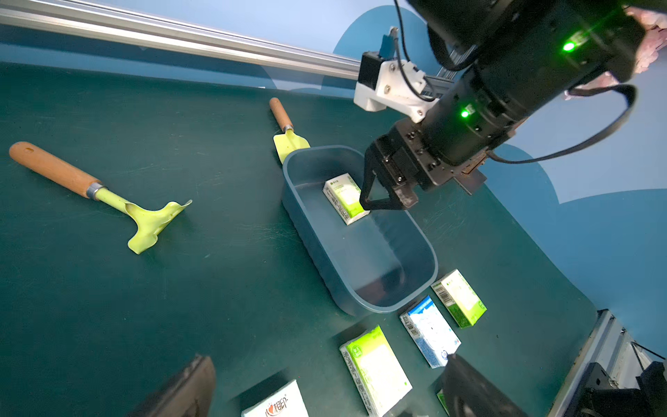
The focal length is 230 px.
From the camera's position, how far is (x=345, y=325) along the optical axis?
293mm

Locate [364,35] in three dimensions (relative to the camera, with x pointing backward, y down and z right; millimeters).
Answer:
(-509, -384, 76)

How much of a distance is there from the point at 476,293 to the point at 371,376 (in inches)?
10.62

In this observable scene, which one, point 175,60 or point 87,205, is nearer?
point 87,205

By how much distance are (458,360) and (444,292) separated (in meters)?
0.31

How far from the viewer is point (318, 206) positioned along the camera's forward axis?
1.214 feet

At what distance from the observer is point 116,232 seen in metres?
0.25

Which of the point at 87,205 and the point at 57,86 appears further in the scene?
the point at 57,86

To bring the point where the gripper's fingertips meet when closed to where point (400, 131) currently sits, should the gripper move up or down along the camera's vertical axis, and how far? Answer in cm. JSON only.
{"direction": "up", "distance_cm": 12.2}

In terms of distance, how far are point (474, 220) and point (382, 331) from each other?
359 millimetres

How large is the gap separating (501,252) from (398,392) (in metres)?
0.40

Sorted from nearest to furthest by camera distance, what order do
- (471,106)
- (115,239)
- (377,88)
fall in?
(471,106), (377,88), (115,239)

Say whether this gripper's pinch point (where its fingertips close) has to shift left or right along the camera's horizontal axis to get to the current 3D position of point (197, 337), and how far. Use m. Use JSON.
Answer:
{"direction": "left", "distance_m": 0.131}

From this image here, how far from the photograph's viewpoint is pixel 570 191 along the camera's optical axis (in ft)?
1.74

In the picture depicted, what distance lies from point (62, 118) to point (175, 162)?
13.6 centimetres

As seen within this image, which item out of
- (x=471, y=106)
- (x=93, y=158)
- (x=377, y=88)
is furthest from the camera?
(x=93, y=158)

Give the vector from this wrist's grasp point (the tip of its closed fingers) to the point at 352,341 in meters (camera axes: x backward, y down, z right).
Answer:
(-0.169, 0.074, 0.026)

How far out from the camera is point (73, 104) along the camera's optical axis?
309 mm

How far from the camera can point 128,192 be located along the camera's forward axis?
0.28m

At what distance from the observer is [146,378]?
0.20 meters

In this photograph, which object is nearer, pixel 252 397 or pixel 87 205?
pixel 252 397

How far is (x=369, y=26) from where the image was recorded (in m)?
0.50

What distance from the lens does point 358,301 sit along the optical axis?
0.814 feet

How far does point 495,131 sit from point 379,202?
0.355 ft

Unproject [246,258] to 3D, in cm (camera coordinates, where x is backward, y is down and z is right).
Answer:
(-28.9, 4.1, -10.3)

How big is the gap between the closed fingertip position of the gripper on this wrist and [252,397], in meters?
0.18

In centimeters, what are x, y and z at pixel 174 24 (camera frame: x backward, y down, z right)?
(-34.6, -27.6, -23.0)
